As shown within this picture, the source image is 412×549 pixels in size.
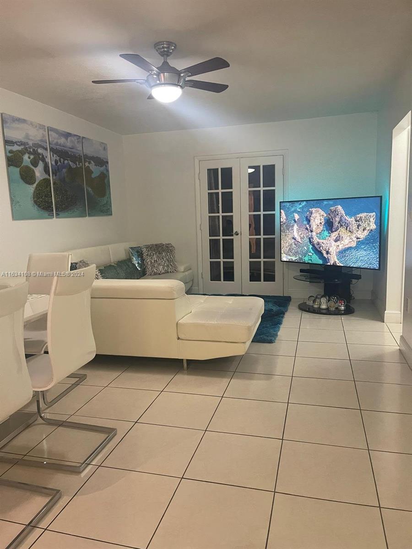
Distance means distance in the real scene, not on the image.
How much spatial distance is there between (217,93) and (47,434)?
3486 millimetres

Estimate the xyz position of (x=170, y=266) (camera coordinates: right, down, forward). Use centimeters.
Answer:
(-51, -12, 557)

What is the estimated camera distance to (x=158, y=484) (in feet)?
6.13

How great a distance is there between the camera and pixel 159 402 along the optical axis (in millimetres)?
2676

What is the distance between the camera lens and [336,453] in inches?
80.4

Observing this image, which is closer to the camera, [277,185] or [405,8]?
[405,8]

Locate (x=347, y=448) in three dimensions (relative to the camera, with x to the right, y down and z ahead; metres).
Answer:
(0.75, 0.92, 2.09)

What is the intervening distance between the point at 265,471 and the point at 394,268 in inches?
122

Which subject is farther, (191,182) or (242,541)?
(191,182)

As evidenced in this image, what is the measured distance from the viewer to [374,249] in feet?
14.6

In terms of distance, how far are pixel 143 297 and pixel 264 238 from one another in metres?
3.16

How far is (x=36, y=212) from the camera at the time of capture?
162 inches

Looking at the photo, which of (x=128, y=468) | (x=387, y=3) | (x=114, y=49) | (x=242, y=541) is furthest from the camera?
(x=114, y=49)

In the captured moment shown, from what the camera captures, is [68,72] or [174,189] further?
[174,189]

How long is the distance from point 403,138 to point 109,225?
3.85 metres

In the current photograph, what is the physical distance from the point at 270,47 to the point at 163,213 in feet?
11.3

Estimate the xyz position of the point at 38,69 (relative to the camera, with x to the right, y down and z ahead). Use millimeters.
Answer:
(-1402, -1715, 3291)

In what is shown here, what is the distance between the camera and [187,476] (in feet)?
6.29

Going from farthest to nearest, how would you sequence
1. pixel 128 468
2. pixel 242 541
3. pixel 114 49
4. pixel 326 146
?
pixel 326 146 → pixel 114 49 → pixel 128 468 → pixel 242 541

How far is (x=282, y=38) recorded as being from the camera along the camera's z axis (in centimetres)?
288

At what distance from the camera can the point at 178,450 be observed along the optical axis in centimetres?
212

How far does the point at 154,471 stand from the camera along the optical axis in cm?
196

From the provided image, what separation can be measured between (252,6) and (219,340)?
7.39 feet
